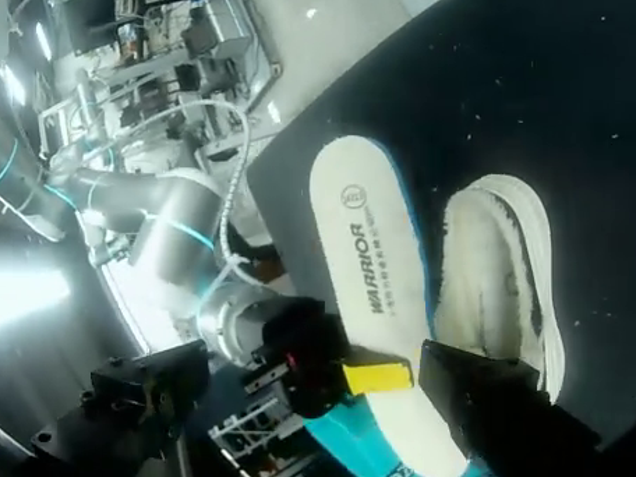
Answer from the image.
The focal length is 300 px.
**Point (347, 67) is how far from the camera? Give it in meters.**
1.148 meters

**Point (162, 130) is how far from the camera? Give it in meters.**
3.260 meters

**Point (297, 349) is how far from the camera? Give it in meters.**
0.215 meters

**Point (331, 159) is how far from the camera? Give it in meters.**
0.146 meters

**Point (476, 60) is how far from the camera? Give it in meters.**
0.165 meters

**Point (347, 218) is how far from the camera? Give it in meters.**
0.152 meters

**Point (162, 149) is how far from the camera? Give it in meters.**
3.558 meters

